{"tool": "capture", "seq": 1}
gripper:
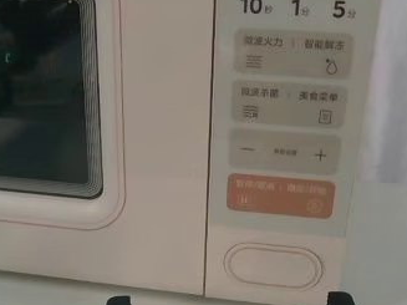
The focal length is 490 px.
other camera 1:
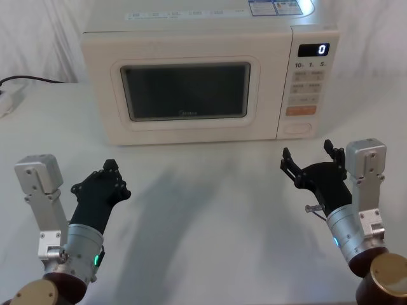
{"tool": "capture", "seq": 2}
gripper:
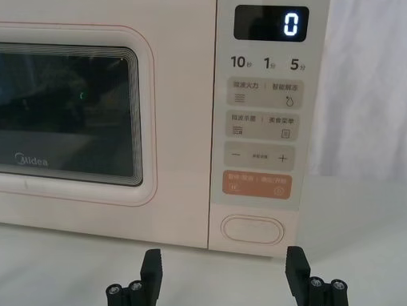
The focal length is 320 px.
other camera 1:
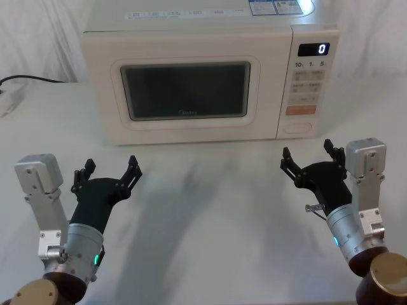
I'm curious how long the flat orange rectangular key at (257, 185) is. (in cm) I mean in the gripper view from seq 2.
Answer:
5.8
